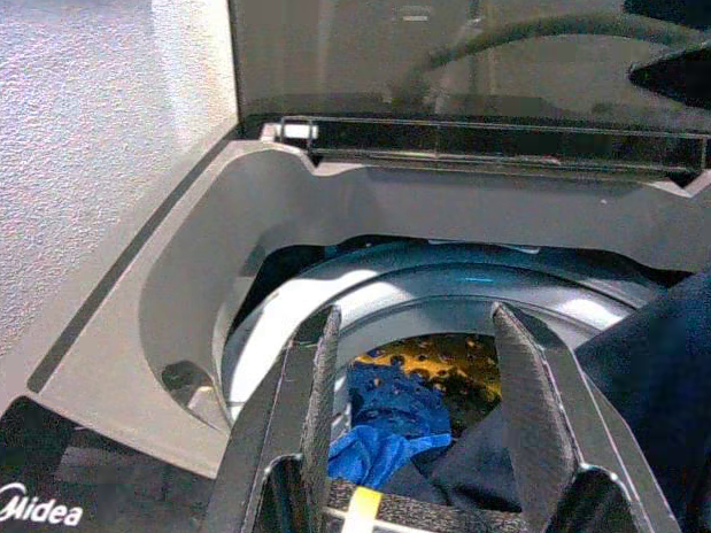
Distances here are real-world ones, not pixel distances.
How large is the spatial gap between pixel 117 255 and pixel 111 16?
35.7 cm

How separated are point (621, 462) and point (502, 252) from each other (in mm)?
401

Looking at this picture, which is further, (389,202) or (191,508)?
(389,202)

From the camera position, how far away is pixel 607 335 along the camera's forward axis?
0.984 feet

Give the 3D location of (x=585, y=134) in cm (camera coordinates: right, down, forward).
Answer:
(17.6, -10.1, 35.7)

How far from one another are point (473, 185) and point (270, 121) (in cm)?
17.3

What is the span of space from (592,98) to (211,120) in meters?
0.458

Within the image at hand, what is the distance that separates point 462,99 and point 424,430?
413 millimetres

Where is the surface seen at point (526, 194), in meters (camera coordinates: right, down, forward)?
(0.137, -0.058, 0.374)

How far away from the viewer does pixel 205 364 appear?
0.246 metres

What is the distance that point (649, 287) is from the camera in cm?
41.8

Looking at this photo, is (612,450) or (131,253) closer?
(612,450)

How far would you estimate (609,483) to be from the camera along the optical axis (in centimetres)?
6.4

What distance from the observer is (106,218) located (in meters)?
0.476

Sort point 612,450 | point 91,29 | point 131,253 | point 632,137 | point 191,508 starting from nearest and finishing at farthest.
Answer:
1. point 612,450
2. point 191,508
3. point 131,253
4. point 632,137
5. point 91,29

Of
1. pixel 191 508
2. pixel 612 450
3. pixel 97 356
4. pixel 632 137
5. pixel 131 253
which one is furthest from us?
pixel 632 137

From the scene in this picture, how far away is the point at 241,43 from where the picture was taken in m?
0.357

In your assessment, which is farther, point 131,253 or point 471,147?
point 471,147

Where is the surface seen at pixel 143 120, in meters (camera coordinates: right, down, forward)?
(-0.243, -0.168, 0.534)

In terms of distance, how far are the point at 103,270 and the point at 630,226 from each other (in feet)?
1.242

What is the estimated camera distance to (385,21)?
13.67 inches

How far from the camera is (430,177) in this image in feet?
1.234

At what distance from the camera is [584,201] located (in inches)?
14.71
